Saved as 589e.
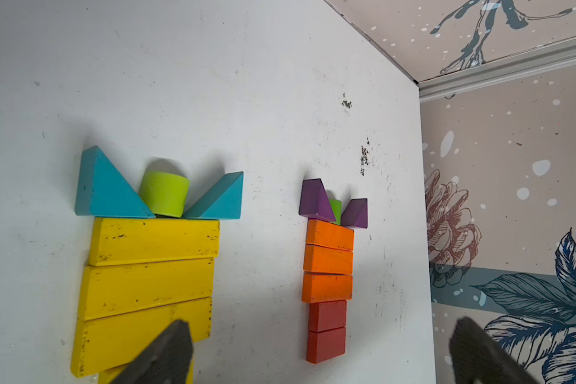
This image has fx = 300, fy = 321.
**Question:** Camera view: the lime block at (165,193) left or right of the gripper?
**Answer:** I'm going with left.

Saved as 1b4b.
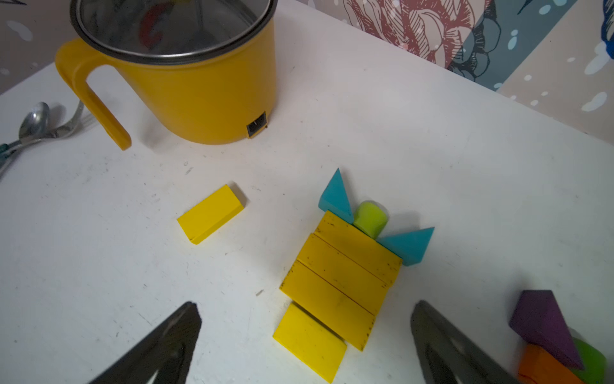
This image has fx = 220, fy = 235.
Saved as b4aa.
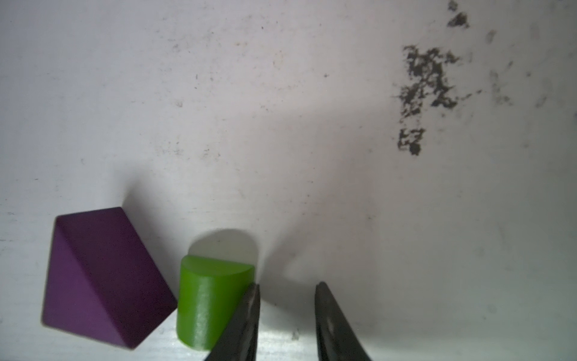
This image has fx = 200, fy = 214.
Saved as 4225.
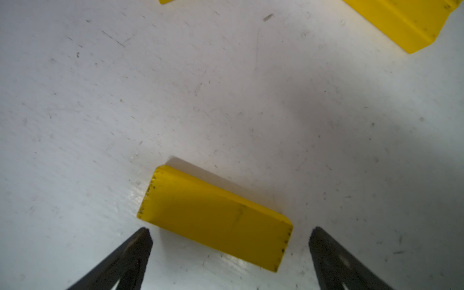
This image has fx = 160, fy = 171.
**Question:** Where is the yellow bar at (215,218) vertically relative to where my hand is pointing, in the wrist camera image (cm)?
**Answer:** Estimate: 0.9 cm up.

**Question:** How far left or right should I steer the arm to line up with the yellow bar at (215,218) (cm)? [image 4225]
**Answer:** Approximately 0.9 cm to the left.

